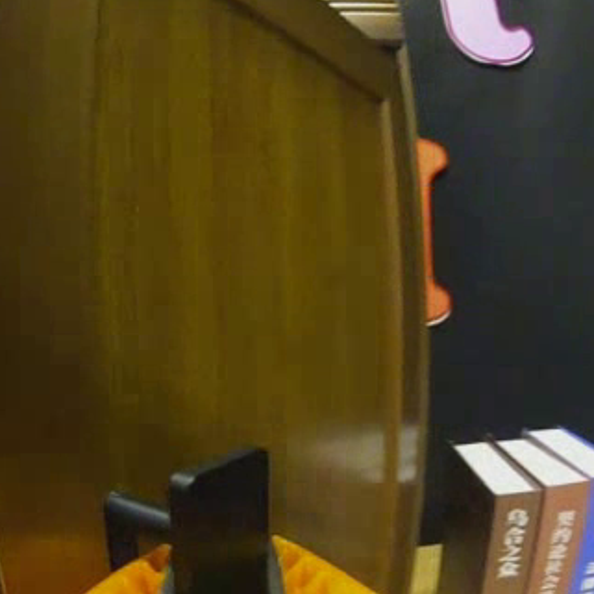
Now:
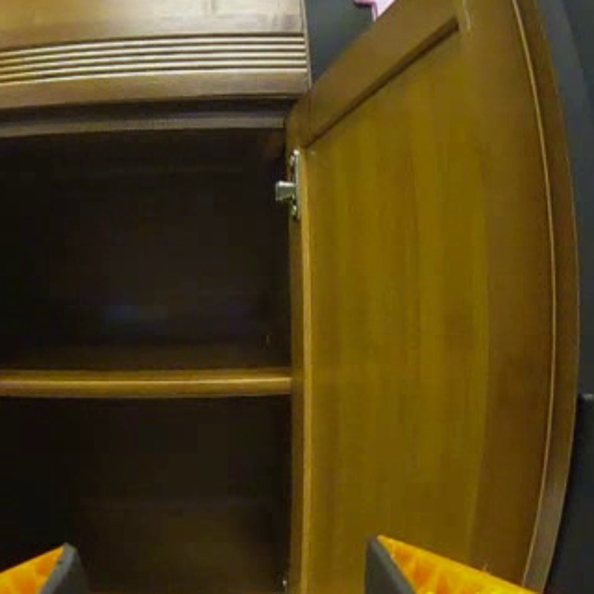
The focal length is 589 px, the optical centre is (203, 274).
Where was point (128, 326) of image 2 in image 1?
hidden
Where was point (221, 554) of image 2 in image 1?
hidden
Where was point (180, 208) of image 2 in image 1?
hidden
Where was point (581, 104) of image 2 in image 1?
out of view
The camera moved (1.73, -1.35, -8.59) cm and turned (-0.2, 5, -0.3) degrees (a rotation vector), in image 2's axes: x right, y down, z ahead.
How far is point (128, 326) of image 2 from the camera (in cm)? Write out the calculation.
In image 1: hidden, so can't triangulate
Depth by eye ~ 81.6 cm
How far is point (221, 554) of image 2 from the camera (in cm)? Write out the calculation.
In image 1: hidden, so can't triangulate
Depth by eye ~ 64.0 cm
